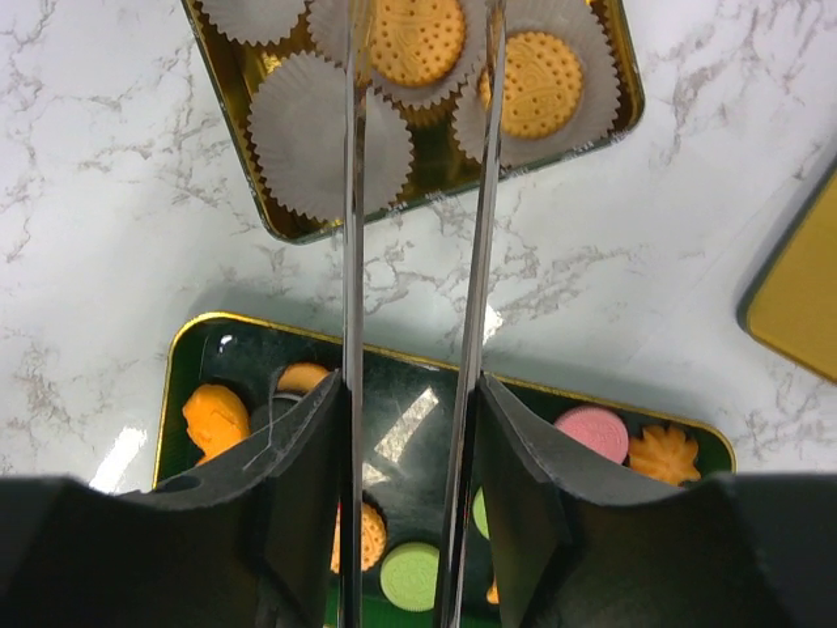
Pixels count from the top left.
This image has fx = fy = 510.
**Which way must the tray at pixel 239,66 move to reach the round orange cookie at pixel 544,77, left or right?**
right

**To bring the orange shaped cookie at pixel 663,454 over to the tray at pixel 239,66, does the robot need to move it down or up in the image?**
up

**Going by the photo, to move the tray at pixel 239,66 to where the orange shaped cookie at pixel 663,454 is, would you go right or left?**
right

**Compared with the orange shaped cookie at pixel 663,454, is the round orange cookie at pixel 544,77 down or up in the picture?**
up

